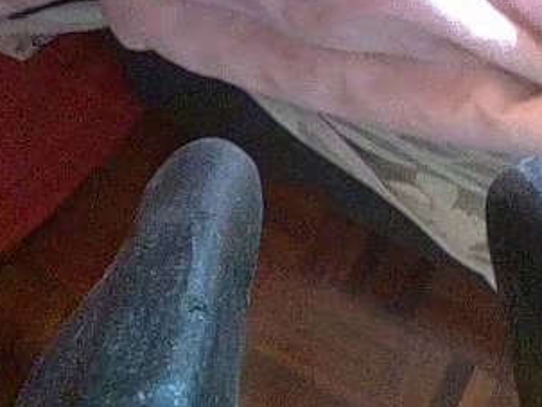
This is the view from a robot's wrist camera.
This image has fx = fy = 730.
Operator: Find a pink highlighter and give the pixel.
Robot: no pink highlighter in this image
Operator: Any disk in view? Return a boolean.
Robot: false
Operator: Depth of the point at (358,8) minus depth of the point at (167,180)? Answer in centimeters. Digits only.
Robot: 20.9
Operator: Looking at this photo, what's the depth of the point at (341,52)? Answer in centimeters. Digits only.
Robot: 33.6
